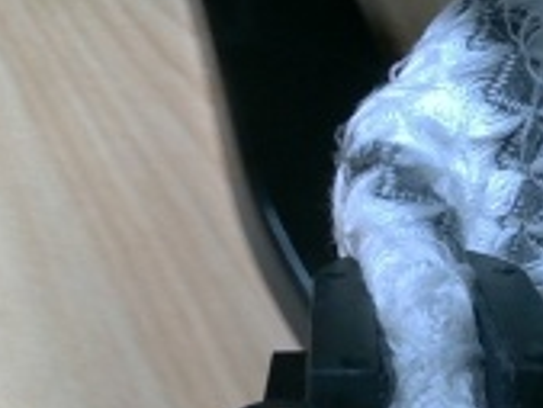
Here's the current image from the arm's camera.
Give the depth of the spot at pixel (518, 261) relative to the camera. Use centimetres. Leave out the unit. -> 10.7
Give me the range from the camera to the spot at pixel (107, 36). Use centimetres. Leave out the unit. -> 17.2
Quick one: depth of the spot at pixel (403, 329), in centimetres? Leave out the unit. -> 8.5
Need depth of the spot at pixel (65, 65) from the camera. Use centimetres. Leave out the unit. -> 16.4
need distance the spot at pixel (403, 329) to the spot at pixel (165, 191)
Use centimetres. Leave out the unit. -> 7.4
How far away from the viewer does the spot at pixel (316, 175) sit, in centimetres? Leave out the unit. -> 13.5
The spot at pixel (473, 104) — depth, in centimetres? Leave out the unit. -> 11.6
How far into the scene is the spot at pixel (165, 191), counting from the camera, in centimetres? Leave out the unit. -> 14.6
